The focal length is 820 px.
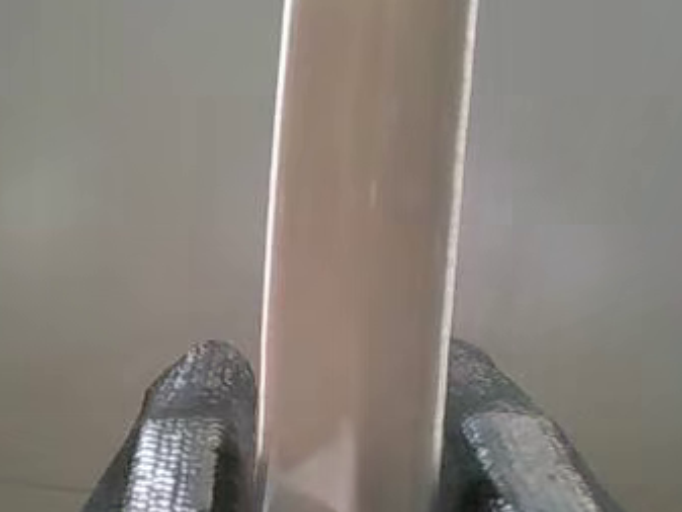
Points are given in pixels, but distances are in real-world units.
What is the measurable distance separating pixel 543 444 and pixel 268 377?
2.7 centimetres

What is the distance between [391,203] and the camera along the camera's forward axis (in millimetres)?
82

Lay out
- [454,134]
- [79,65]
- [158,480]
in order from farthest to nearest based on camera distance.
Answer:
[79,65]
[454,134]
[158,480]

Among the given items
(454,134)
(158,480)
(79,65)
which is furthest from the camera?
(79,65)

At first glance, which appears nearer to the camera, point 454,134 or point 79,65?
point 454,134

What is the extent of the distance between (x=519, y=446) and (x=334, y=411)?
0.018 meters

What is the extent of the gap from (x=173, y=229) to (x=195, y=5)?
0.215ft

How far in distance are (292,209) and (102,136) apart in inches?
6.46

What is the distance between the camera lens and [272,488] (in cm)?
8.1

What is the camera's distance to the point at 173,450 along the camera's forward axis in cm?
6.9

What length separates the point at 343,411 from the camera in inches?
3.21

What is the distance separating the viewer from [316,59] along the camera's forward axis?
84 mm

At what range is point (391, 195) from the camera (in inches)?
3.25

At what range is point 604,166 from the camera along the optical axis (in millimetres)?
234

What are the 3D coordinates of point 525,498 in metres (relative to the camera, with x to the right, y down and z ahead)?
(0.014, 0.019, 0.066)

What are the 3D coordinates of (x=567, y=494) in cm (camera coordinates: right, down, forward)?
(1.8, 1.9, 6.6)

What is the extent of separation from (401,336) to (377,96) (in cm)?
2.4

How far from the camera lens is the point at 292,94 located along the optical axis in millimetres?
86

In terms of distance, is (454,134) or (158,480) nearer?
(158,480)

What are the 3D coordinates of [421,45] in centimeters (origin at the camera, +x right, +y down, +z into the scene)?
(0.8, -2.0, 8.3)

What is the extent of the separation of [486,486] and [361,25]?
0.045 metres

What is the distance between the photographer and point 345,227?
83 millimetres
